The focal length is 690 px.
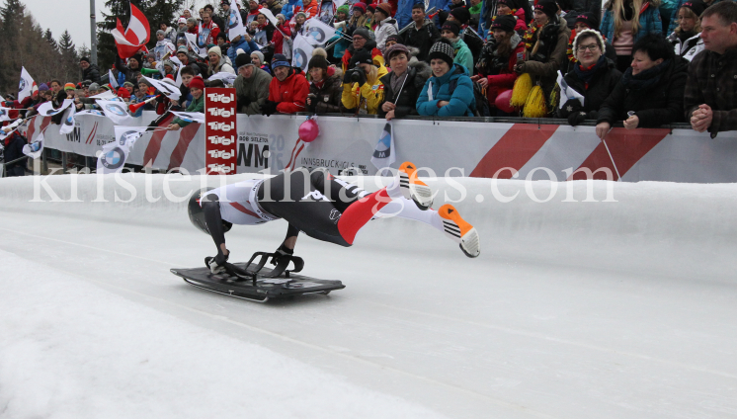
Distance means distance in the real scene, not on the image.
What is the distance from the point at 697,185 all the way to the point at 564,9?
3.42m

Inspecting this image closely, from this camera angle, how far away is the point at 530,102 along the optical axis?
540 centimetres

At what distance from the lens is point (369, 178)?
5.00m

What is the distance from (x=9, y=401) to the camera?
1081 millimetres

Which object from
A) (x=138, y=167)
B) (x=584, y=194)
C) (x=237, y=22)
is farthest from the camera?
(x=237, y=22)

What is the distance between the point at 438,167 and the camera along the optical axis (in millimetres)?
5479

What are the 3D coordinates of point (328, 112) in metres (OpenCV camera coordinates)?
(-0.40, -0.96, 6.71)

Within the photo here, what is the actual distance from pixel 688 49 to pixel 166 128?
598 cm

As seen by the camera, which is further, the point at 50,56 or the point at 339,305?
the point at 50,56

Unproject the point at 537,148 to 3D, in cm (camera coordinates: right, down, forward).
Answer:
(118, -43, 488)

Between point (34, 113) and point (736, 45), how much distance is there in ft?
43.2

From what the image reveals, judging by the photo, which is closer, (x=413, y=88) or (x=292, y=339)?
(x=292, y=339)

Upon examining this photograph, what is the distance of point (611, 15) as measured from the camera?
5.60m

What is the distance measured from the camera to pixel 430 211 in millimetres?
2990

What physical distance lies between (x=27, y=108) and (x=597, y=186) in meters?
13.8

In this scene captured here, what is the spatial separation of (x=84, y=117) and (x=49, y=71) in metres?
46.5

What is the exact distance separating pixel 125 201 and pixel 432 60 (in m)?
3.10

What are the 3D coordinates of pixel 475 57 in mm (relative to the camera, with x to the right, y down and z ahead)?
(1055, -1500, 6816)

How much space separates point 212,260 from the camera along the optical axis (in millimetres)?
3570

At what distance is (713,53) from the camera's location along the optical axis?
410cm

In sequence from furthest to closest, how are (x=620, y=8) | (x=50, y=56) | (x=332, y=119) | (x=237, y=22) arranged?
(x=50, y=56)
(x=237, y=22)
(x=332, y=119)
(x=620, y=8)

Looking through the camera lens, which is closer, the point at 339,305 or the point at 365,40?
the point at 339,305

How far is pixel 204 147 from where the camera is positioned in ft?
24.9
